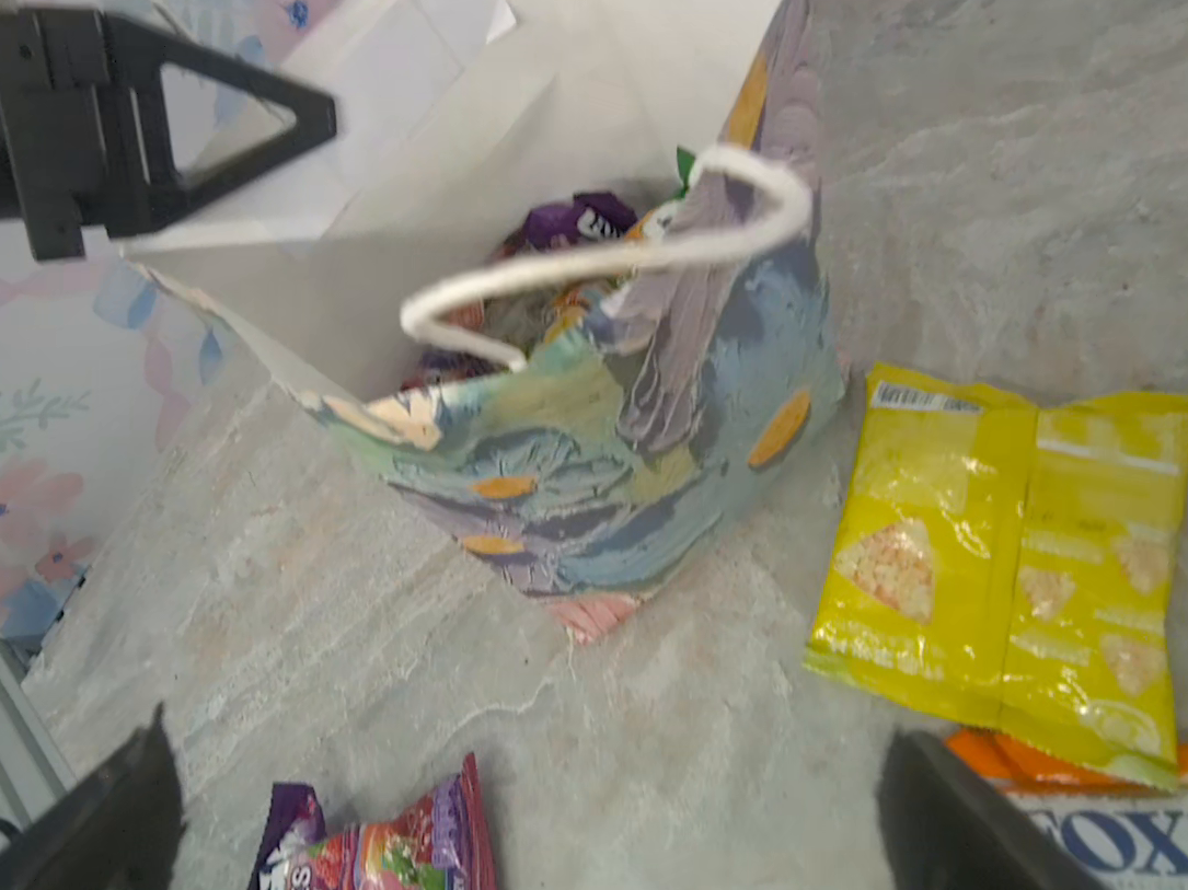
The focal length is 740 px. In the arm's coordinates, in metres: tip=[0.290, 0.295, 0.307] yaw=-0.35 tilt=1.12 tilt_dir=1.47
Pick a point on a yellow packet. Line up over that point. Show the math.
Yellow packet: pixel (1006, 561)
Going straight down, the gripper lands at: (828, 844)
Gap right in the picture ≈ 0.095 m
Gap up in the picture ≈ 0.091 m
Picture right, in the arm's axes = (cos(yaw), sin(yaw)) = (cos(-0.35), sin(-0.35)) = (0.939, -0.343)
Picture up, in the arm's axes = (-sin(yaw), cos(yaw)) = (0.343, 0.939)
Move = gap right · picture right + gap up · picture up = 0.095 · (0.939, -0.343) + 0.091 · (0.343, 0.939) = (0.120, 0.053) m
Target = tip + move = (0.290, 0.295) + (0.120, 0.053) = (0.410, 0.348) m
Length of the move = √(0.120² + 0.053²) = 0.131 m
Lined up before moving (within 0.02 m)? 0.131 ≥ 0.02, so no
